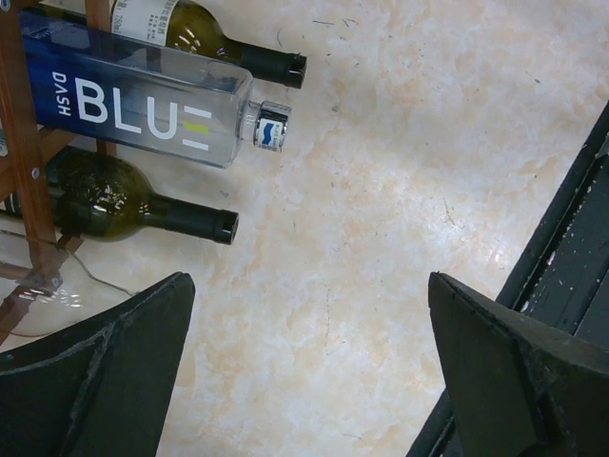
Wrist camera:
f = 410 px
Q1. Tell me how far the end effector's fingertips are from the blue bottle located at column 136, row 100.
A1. Looks like 19.8 centimetres.

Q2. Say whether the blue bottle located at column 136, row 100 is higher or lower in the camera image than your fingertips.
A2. In the camera image, the blue bottle located at column 136, row 100 appears higher than the fingertips.

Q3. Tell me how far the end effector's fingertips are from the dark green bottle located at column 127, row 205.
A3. Looks like 24.3 centimetres.

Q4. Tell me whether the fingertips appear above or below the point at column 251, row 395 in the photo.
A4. In the photo, the fingertips are above the point at column 251, row 395.

